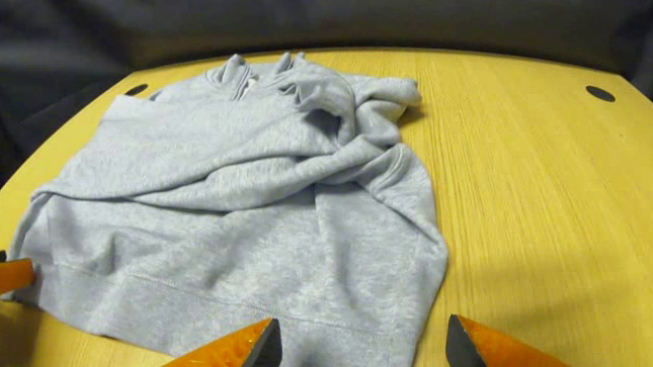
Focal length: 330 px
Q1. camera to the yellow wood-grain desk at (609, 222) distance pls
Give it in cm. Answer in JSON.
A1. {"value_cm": 20.2}

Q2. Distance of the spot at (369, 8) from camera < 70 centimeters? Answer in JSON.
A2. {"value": true}

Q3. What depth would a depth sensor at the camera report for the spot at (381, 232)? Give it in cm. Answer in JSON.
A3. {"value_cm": 23.0}

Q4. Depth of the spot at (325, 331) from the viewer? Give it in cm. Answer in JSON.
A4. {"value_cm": 17.4}

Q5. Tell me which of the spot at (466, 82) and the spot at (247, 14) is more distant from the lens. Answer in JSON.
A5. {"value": "spot at (247, 14)"}

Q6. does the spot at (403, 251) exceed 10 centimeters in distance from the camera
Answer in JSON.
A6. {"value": true}

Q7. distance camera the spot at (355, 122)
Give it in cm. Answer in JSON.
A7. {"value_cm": 29.8}

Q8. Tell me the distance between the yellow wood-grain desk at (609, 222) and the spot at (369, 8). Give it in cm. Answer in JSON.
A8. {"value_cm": 51.7}

